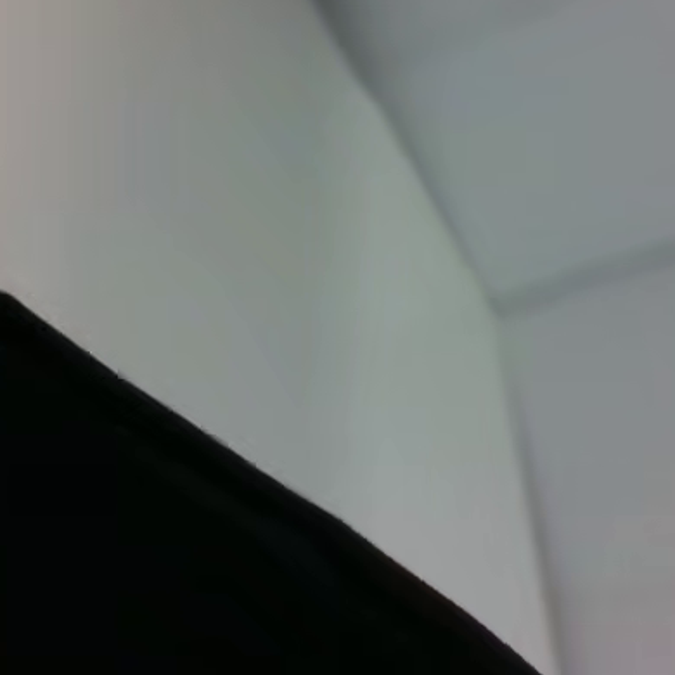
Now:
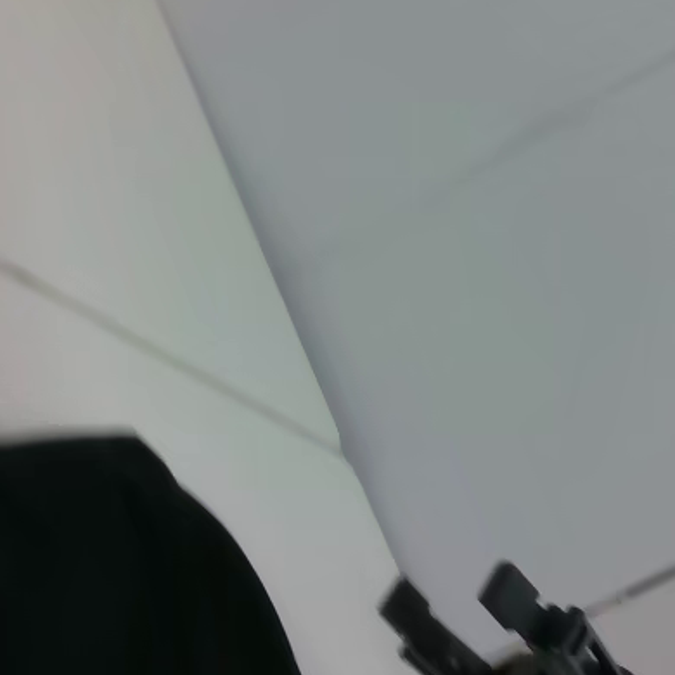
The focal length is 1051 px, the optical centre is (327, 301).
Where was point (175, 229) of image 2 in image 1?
[465, 552]
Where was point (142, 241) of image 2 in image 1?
[437, 567]
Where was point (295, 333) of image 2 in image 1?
[549, 661]
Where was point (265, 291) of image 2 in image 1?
[530, 614]
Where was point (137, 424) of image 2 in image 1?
out of view
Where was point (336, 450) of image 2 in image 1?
out of view
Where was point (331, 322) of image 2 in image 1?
[586, 660]
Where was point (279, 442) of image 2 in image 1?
out of view
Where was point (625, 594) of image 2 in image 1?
out of view
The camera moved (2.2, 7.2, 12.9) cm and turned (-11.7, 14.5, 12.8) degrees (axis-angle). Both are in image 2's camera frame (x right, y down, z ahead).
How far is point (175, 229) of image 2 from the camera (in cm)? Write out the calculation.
Same point in image 1: (465, 552)
Lens distortion: small
With the camera's turn undone = (465, 552) rotated by (11.7, -14.5, -12.8) degrees = (226, 327)
Shift in y = 327 - 229 = 98 px
Pixels from centre = 327 - 301 = 26 px
Depth = (focal length · move down - pixels from centre · move ahead) / shift = (1051 · 7.2 - 26 · 12.9) / 98 = (7567.2 - 335.4) / 98 = 7231.8 / 98 = 73.8 cm
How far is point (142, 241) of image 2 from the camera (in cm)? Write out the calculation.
Same point in image 1: (437, 567)
Lens distortion: small
With the camera's turn undone = (437, 567) rotated by (11.7, -14.5, -12.8) degrees = (203, 347)
Shift in y = 347 - 241 = 106 px
Pixels from centre = 347 - 301 = 46 px
Depth = (focal length · move down - pixels from centre · move ahead) / shift = (1051 · 7.2 - 46 · 12.9) / 106 = (7567.2 - 593.4) / 106 = 6973.8 / 106 = 65.8 cm
